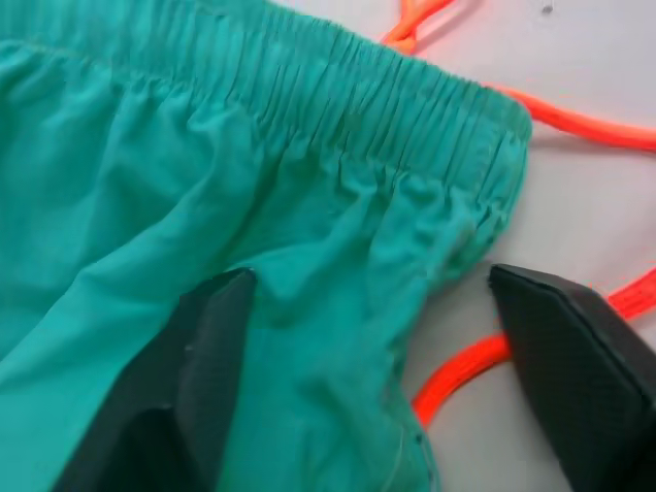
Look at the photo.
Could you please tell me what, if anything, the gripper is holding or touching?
Nothing is clearly held; one finger is over the green fabric.
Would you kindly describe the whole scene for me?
A green garment with a gathered, elastic-looking waistband lies on a pale, whitish surface. Bright orange cord loops out from beside and beneath it on the right. Two dark gripper fingers reach in from the bottom of the view, one over the fabric and the other over the pale surface and cord.
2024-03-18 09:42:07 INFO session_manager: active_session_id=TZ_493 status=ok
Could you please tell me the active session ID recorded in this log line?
The active session ID is TZ_493.
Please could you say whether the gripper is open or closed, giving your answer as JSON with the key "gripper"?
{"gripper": "open"}
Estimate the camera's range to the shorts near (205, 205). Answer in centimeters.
9.1
